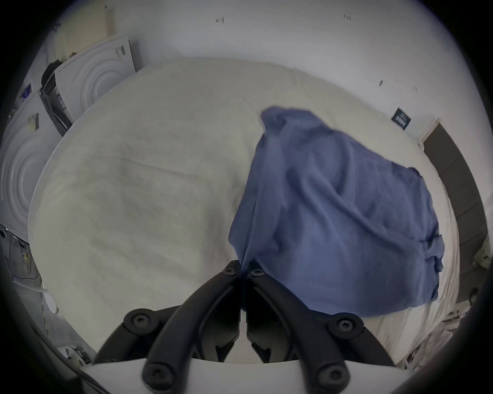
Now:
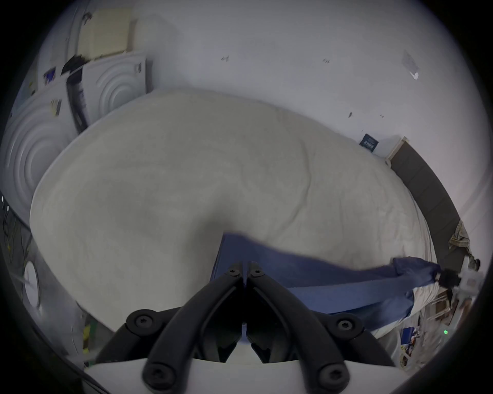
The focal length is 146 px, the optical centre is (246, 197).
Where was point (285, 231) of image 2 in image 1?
hidden
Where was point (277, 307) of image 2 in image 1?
on the gripper
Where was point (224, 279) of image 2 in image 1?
on the gripper
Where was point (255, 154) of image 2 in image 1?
[252, 138]
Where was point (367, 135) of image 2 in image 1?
[399, 110]
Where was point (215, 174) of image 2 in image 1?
[176, 186]
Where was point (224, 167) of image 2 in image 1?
[193, 169]
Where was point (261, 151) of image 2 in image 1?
[263, 131]
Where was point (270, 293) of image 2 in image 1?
on the gripper
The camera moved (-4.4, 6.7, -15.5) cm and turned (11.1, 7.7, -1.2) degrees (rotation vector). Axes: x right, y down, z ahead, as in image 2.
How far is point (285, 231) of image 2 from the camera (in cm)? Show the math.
In image 1: hidden, so can't triangulate
Depth ~ 26.8 cm
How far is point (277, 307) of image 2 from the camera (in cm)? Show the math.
In image 1: it moves with the camera, so can't triangulate
Depth ~ 5.5 cm
